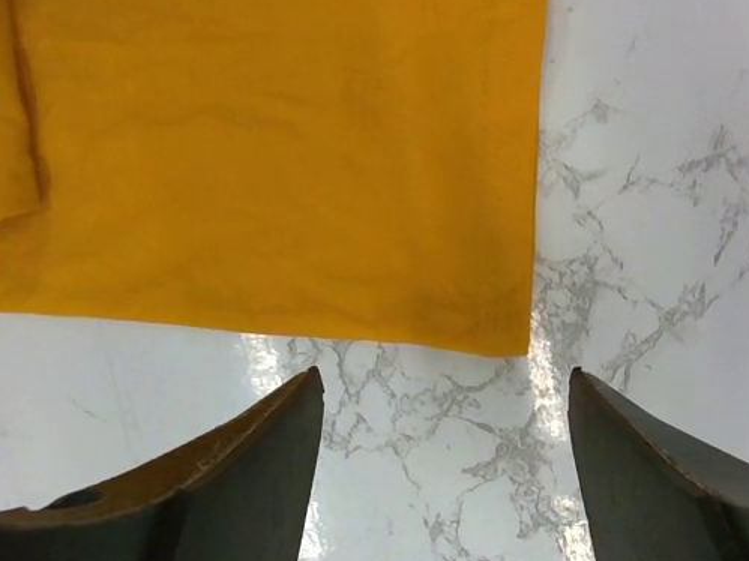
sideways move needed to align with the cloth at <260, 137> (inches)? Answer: In the left-right direction, the cloth at <260, 137> is displaced from the claw by 2.8 inches to the left.
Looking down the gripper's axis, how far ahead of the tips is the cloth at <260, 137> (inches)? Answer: Moving straight along its axis, the tool tip reaches the level of the cloth at <260, 137> after 4.5 inches.
